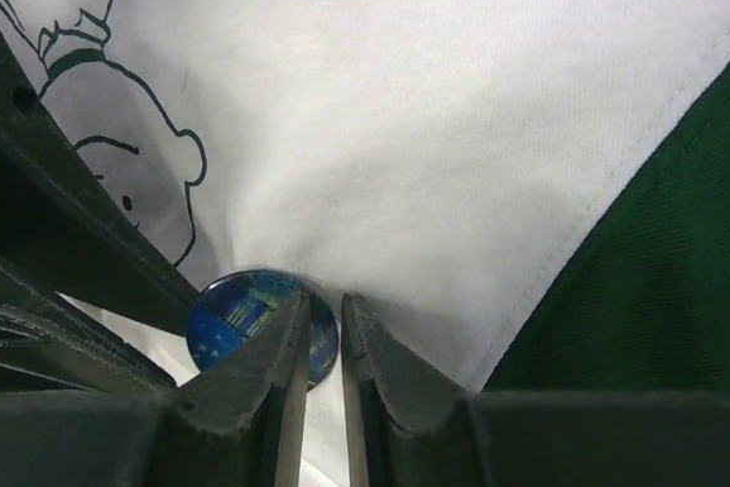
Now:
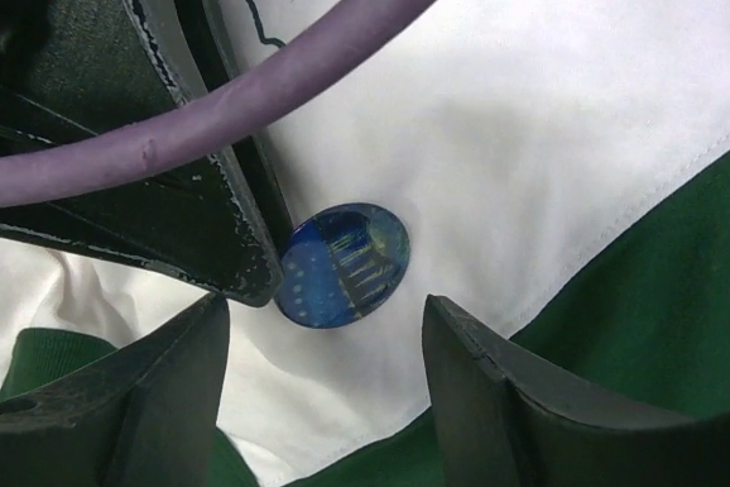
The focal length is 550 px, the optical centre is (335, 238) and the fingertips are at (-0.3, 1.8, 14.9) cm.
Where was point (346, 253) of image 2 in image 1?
[249, 324]
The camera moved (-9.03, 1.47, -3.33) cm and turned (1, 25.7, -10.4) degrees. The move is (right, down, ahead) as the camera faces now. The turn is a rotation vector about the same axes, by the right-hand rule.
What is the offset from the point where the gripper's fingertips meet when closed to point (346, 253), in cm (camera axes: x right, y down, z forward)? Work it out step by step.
In image 1: (249, 324)
Lens distortion: small
With the camera's turn undone = (249, 324) rotated by (-1, -25.7, 10.4) degrees = (-64, 307)
Disparity in x = -64 - 346 = -410 px
Pixels from centre = -64 - 335 = -399 px
Depth = (focal length * move right - pixels from centre * move ahead) / disparity = (550 * (-9.03) - (-399) * (-3.33)) / (-410) = (-4966.5 - 1328.67) / (-410) = -6295.17 / (-410) = 15.4 cm
Right of the camera = (x - centre x) * depth / focal length = (346 - 335) * 15.4 / 550 = 0.3 cm
Down from the camera = (y - centre y) * depth / focal length = (253 - 238) * 15.4 / 550 = 0.4 cm
Offset = (right, down, depth) - fingertips = (0.3, 0.4, 15.4) - (-0.3, 1.8, 14.9) = (0.6, -1.4, 0.5) cm
Between the fingers? maybe
